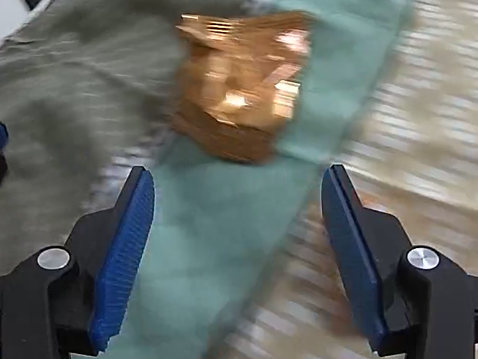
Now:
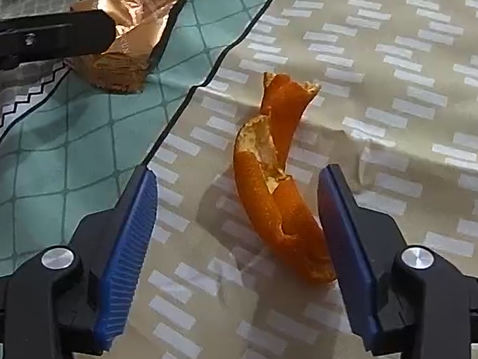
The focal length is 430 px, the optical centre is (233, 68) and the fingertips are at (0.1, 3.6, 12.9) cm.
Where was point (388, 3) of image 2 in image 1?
out of view
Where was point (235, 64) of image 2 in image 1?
[364, 137]
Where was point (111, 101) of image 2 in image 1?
[235, 173]
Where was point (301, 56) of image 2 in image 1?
[430, 131]
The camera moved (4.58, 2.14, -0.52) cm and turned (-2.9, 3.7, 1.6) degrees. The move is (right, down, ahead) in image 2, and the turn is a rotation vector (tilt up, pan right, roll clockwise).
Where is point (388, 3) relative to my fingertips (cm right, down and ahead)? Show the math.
Match in image 1: out of view, so can't triangulate
Estimated depth ≈ 19.2 cm
Right of the camera ≈ 7.3 cm
Down from the camera ≈ -3.0 cm
From the fingertips = (right, down, depth) − fingertips = (7.3, -3.0, 19.2) − (0.1, 3.6, 12.9) = (7.2, -6.6, 6.3) cm
Between the fingers? no
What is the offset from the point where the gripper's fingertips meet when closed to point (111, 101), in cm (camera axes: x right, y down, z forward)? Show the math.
Match in image 1: (235, 173)
Lens distortion: small
Corrected for the turn = (235, 173) rotated by (2.9, -3.7, -1.6) degrees = (210, 151)
Disparity in x = 210 − 111 = 99 px
Pixels from centre = 210 − 233 = -23 px
Depth = (focal length × move right − pixels from centre × move ahead) / disparity = (430 × 4.58 − (-23) × (-0.52)) / 99 = (1969.4 − 11.96) / 99 = 1957.44 / 99 = 19.8 cm
Right of the camera ≈ -5.8 cm
Down from the camera ≈ 1.6 cm
From the fingertips = (right, down, depth) − fingertips = (-5.8, 1.6, 19.8) − (0.1, 3.6, 12.9) = (-5.9, -2.0, 6.9) cm
Between the fingers? no
